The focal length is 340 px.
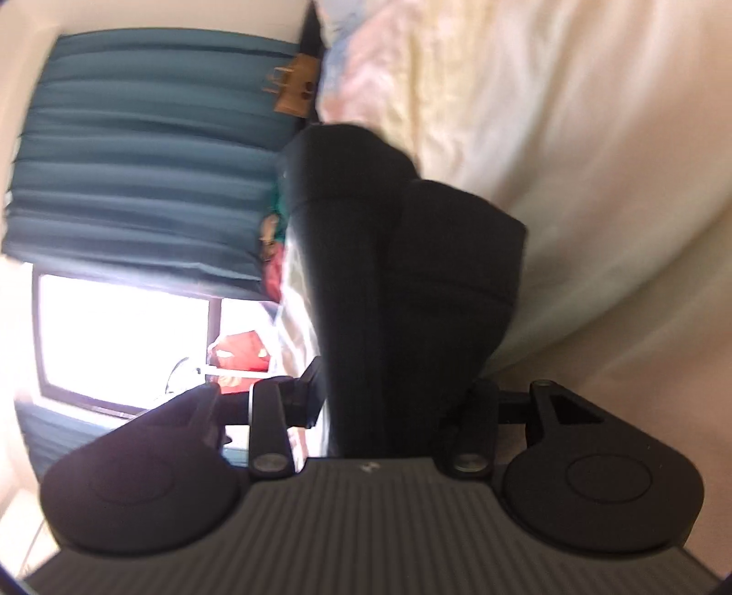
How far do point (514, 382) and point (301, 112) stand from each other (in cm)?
164.5

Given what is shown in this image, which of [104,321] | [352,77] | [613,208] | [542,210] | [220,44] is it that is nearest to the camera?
[613,208]

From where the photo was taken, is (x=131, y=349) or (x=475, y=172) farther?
(x=131, y=349)

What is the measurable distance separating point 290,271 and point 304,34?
1.392 metres

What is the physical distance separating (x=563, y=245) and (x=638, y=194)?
4.3cm

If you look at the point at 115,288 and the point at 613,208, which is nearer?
the point at 613,208

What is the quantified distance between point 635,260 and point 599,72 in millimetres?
79

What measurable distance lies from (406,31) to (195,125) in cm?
163.5

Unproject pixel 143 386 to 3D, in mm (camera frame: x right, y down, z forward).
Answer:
(-1472, 661, 1755)

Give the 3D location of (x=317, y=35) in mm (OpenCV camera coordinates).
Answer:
(-261, -1177, 1287)

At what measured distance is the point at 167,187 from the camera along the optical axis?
4.913ft

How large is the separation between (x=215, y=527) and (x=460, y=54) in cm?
29.2

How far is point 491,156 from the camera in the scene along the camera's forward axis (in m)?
0.184

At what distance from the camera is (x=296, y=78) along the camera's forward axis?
1.358 m

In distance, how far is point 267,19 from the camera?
1326mm

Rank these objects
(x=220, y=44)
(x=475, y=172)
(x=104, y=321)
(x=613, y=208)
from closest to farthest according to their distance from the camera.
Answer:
(x=613, y=208)
(x=475, y=172)
(x=220, y=44)
(x=104, y=321)

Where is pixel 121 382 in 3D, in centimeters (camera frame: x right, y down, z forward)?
(-162.0, 63.9, 169.6)

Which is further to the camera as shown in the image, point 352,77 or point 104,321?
point 104,321

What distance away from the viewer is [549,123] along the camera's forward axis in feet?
0.428

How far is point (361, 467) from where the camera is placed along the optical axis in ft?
0.182

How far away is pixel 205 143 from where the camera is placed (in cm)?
148.1

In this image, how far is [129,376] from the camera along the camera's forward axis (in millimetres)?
1713

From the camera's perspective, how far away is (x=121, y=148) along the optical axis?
4.415 feet
